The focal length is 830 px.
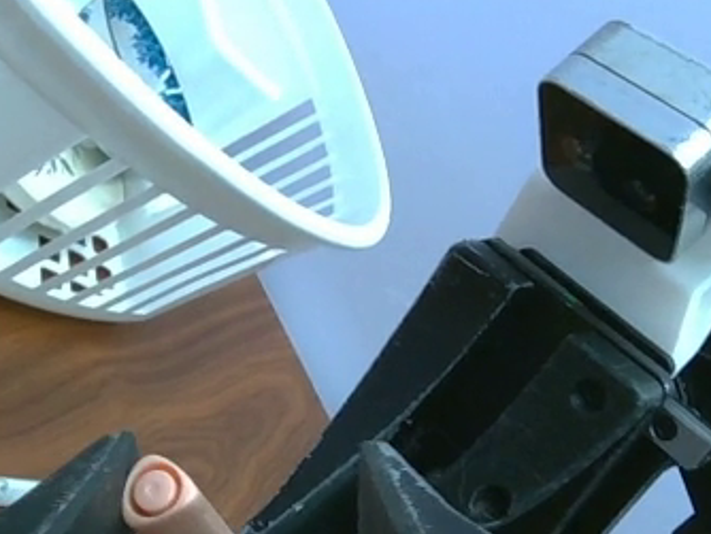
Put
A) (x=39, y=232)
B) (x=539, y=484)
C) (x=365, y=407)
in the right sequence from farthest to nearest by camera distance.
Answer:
(x=39, y=232) > (x=365, y=407) > (x=539, y=484)

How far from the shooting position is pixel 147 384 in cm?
49.1

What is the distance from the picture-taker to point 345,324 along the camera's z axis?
0.750m

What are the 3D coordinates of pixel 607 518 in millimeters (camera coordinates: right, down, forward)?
(64, 64, 210)

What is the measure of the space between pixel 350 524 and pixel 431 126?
54.0 centimetres

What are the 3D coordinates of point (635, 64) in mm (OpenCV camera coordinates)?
(59, -43, 185)

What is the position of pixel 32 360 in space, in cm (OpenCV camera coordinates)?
(-16.6, 4.8, 41.4)

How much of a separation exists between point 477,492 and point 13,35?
0.213 m

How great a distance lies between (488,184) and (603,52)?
516 mm

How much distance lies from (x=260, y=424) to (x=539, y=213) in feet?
1.328

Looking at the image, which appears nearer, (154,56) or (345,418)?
(345,418)

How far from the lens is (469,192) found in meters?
0.705

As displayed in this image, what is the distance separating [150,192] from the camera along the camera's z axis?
0.348 m

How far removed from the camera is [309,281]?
758 millimetres

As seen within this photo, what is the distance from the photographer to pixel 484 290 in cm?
20.5

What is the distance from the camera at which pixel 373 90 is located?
0.723 m

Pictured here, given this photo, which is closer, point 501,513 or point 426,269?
point 501,513

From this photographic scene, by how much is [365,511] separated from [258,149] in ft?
1.618

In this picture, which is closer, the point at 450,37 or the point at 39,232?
the point at 39,232

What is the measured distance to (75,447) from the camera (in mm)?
411

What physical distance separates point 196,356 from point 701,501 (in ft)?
1.146

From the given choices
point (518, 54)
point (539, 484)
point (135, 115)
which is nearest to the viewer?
point (539, 484)

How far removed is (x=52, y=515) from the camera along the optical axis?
0.101 meters
